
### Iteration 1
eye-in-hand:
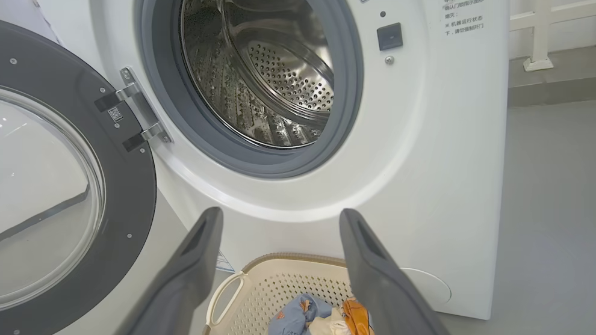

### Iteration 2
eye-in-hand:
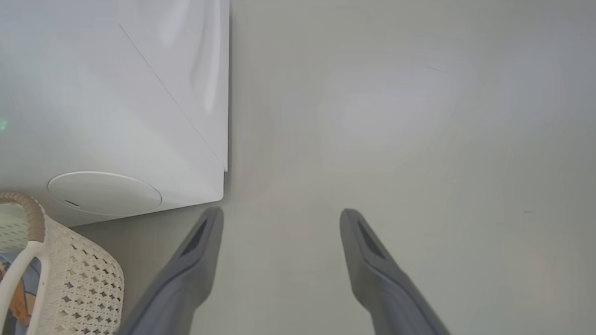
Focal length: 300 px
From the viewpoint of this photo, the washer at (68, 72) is 15.9 cm away.
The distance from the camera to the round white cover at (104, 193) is 28.3 cm.
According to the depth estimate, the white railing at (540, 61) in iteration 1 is 89.7 cm from the camera.
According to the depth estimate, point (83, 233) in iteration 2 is 36.4 cm from the camera.
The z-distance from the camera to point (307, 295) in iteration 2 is 28.4 cm.
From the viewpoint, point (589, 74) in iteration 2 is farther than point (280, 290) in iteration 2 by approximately 6.8 cm.
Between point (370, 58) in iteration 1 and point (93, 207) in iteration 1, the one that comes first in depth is point (370, 58) in iteration 1.
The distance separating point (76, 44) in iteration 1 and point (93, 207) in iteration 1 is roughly 25.9 cm.
